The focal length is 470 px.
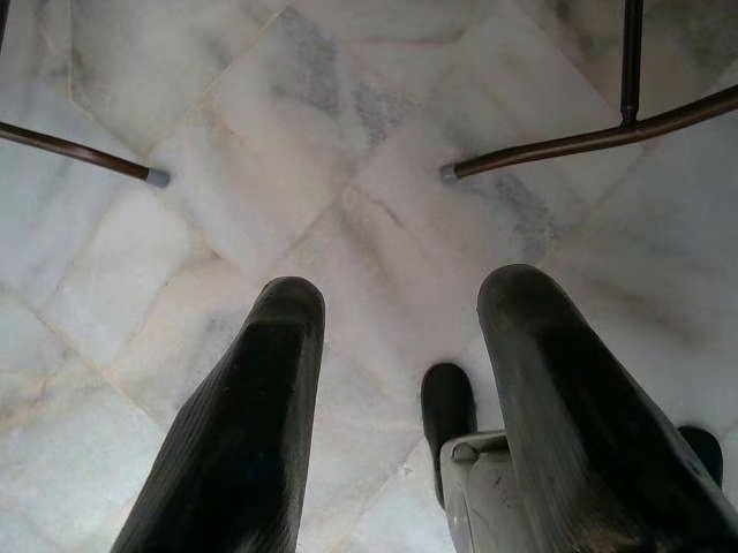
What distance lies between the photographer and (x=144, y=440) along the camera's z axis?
673 millimetres

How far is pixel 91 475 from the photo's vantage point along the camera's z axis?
0.677 m

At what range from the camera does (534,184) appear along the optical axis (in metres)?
0.659

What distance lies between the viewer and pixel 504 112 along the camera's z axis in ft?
2.208

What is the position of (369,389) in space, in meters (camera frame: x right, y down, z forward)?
(-0.003, 0.158, 0.650)

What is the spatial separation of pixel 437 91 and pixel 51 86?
0.614m

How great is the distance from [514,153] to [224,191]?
414 millimetres

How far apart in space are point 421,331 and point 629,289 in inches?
11.30

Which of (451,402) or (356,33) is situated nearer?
(451,402)

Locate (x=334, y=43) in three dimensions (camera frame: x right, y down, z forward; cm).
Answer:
(-5.5, -35.1, 70.6)

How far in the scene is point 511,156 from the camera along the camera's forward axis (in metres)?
0.585

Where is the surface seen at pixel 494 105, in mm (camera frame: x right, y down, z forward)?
(176, -246, 675)

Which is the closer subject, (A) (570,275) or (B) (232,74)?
(A) (570,275)

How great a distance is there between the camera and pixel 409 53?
69.4 cm

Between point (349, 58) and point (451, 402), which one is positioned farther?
point (349, 58)

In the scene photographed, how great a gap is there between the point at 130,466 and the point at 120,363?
14.7 cm

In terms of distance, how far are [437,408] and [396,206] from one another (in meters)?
0.283

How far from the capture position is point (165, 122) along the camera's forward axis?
0.719 metres

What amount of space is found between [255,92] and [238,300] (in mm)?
314

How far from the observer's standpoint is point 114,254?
705mm

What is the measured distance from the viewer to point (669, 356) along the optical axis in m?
0.623
